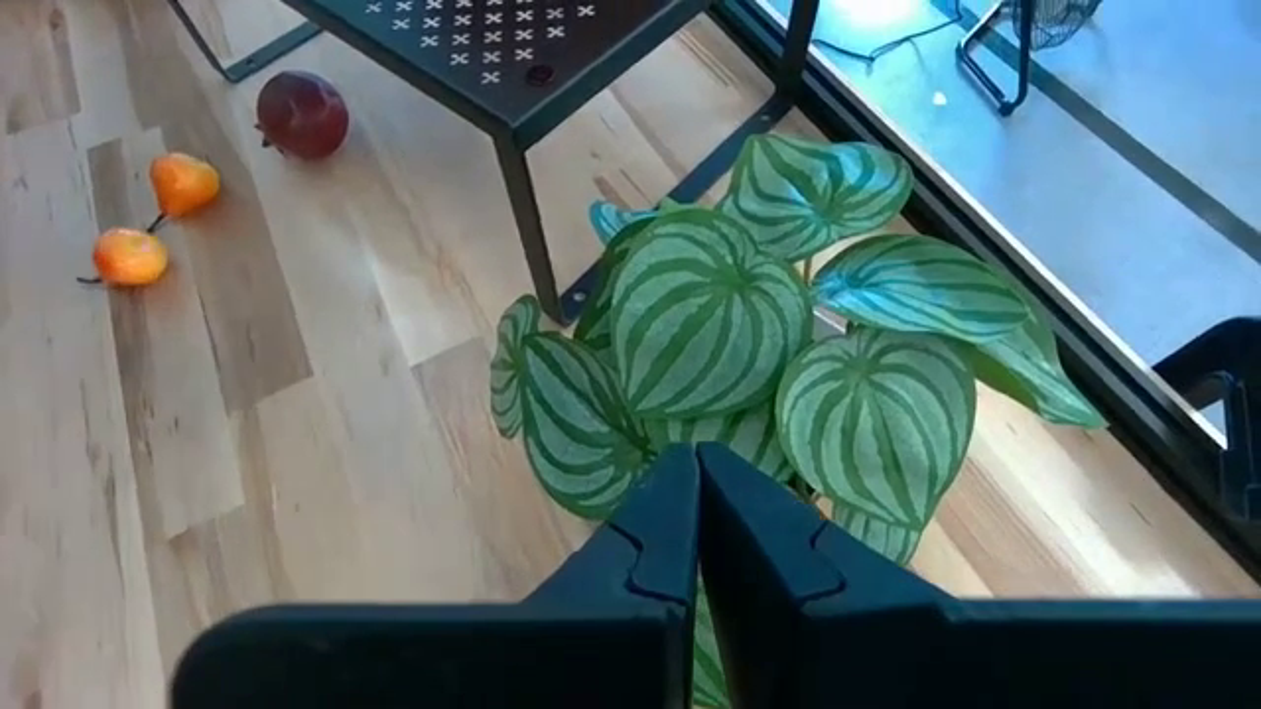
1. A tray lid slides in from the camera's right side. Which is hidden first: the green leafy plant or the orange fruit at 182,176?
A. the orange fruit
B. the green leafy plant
B
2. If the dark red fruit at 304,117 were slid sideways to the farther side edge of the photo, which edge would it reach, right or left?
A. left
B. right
B
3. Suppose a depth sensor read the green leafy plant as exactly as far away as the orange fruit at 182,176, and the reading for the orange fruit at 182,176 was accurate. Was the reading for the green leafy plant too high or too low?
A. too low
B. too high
B
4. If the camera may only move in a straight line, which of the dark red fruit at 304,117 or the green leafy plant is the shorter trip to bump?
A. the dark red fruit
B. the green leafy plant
B
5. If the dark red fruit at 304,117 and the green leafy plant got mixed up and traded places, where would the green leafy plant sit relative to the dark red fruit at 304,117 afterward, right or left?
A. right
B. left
B
